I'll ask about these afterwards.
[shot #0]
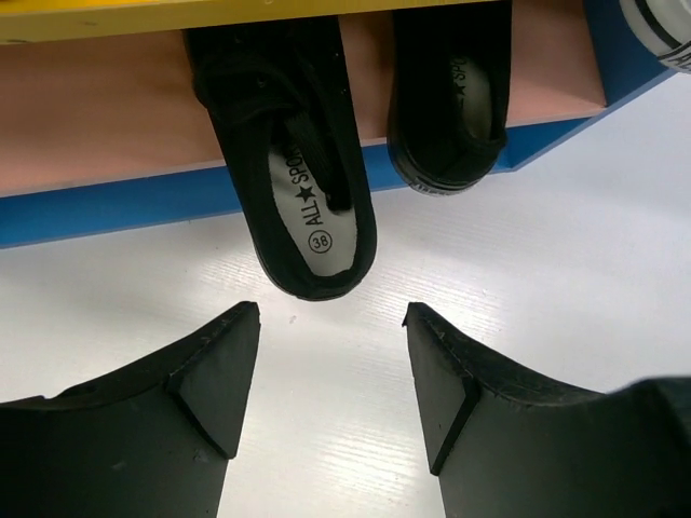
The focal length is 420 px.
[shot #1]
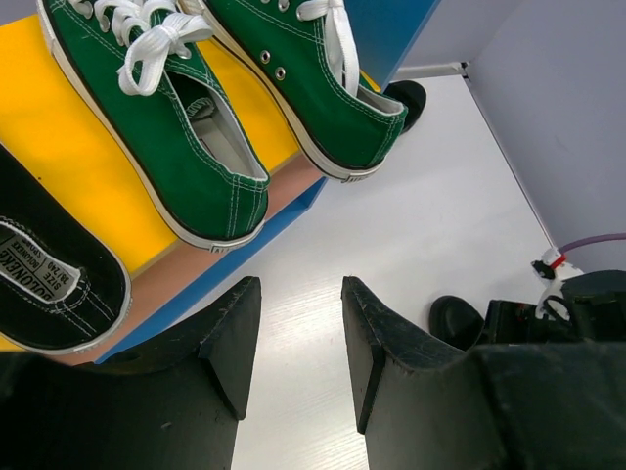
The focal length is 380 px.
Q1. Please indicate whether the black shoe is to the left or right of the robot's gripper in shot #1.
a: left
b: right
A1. a: left

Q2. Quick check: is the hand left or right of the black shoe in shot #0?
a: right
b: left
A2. b: left

